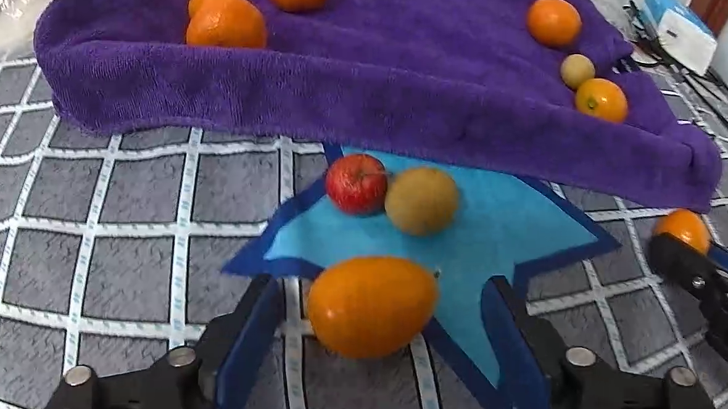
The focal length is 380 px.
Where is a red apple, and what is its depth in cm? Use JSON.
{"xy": [357, 177], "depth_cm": 13.4}
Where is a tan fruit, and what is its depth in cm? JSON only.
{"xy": [422, 197], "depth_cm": 13.1}
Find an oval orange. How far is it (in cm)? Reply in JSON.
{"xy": [368, 305], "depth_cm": 9.8}
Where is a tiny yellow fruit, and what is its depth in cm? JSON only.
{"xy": [577, 68], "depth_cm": 21.3}
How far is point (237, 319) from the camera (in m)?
0.087
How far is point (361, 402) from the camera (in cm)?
10.2
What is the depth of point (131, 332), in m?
0.099
